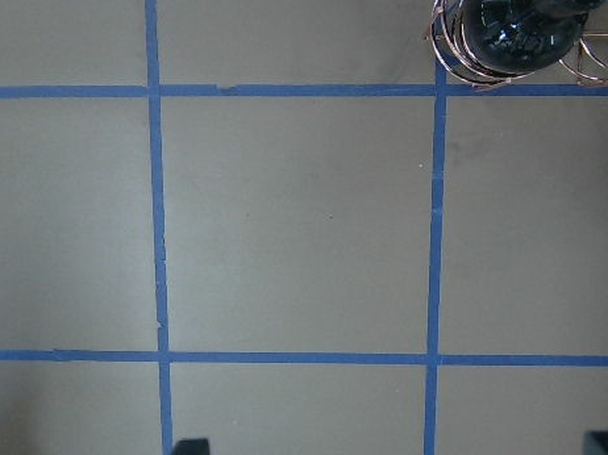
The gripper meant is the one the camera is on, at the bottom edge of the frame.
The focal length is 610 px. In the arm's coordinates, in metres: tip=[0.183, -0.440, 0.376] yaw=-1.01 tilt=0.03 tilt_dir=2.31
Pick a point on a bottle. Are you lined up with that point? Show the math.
Bottle: at (524, 5)
Spot straight below the gripper: (377, 246)
Gap right in the image ≈ 0.076 m
Gap up in the image ≈ 0.155 m
Image right, in the arm's axes = (cos(yaw), sin(yaw)) = (cos(-1.01), sin(-1.01)) = (0.532, -0.847)
Image up, in the arm's axes = (-sin(yaw), cos(yaw)) = (0.847, 0.532)
Move = gap right × image right + gap up × image up = 0.076 × (0.532, -0.847) + 0.155 × (0.847, 0.532) = (0.172, 0.018) m
Goal = tip + move = (0.183, -0.440) + (0.172, 0.018) = (0.355, -0.422) m
Distance to move = √(0.172² + 0.018²) = 0.173 m
Lined up (within 0.02 m)? 0.173 ≥ 0.02, so no
